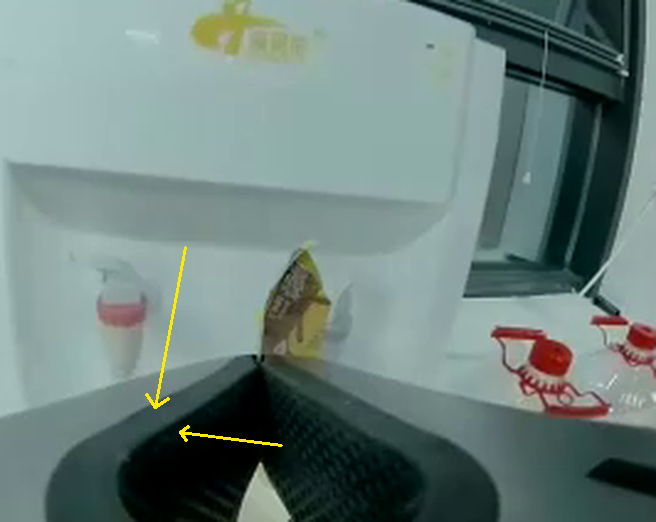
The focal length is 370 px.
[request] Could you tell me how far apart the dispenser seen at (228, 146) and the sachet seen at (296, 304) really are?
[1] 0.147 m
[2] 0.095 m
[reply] [2]
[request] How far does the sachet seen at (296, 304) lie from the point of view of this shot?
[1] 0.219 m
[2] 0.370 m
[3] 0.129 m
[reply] [3]
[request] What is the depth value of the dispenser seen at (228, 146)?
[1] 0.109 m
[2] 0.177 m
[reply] [2]
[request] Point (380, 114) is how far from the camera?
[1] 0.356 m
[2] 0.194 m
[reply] [2]
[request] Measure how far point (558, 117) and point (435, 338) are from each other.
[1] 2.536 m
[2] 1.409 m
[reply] [2]
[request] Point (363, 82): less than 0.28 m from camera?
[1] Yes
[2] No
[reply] [1]
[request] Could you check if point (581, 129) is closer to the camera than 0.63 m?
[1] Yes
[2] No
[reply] [2]
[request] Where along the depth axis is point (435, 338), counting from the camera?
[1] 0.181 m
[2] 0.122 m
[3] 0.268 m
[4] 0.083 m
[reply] [3]
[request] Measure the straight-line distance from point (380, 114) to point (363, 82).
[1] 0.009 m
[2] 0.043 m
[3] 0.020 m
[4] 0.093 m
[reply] [3]
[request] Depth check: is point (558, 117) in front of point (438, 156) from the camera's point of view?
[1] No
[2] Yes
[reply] [1]
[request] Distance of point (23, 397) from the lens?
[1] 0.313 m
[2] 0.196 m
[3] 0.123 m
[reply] [2]
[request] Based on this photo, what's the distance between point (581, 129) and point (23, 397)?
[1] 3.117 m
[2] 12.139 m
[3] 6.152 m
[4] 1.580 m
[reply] [4]
